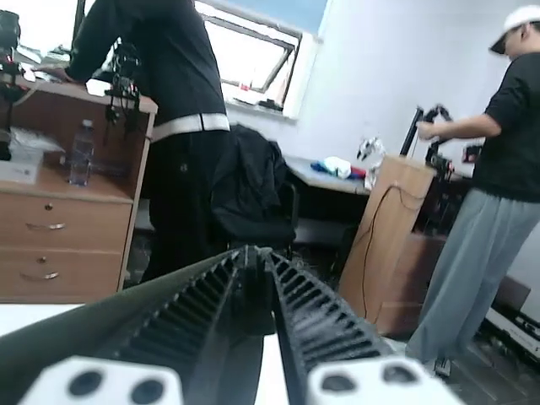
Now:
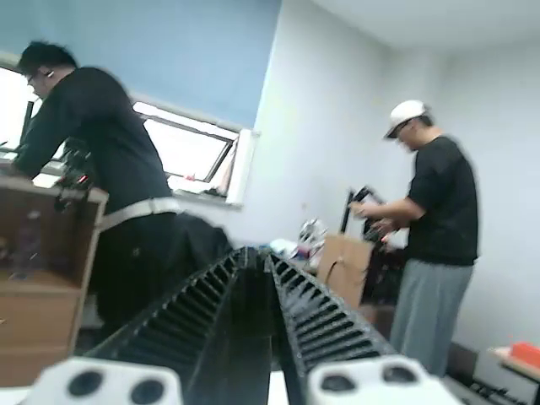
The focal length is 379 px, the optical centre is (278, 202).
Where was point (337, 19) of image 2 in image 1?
out of view
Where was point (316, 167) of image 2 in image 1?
[383, 80]
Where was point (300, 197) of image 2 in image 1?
[361, 113]
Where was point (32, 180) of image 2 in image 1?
[85, 86]
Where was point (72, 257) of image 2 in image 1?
[127, 166]
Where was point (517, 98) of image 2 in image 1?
out of view
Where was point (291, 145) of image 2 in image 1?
[357, 53]
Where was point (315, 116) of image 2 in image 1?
[388, 19]
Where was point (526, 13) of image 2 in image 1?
out of view
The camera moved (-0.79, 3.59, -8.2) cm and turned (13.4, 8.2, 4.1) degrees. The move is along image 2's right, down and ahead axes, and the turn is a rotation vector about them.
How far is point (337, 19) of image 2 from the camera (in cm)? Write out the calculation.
In image 1: out of view, so can't triangulate
Depth by eye: about 306.3 cm
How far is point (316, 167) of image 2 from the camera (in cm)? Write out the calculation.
In image 1: (383, 80)
Lens distortion: small
Without the rotation = (383, 80) rotated by (-13.4, -8.2, -4.1) degrees = (318, 170)
Shift in y = 170 - 167 = 3 px, too small to triangulate
Depth by eye: about 314.1 cm
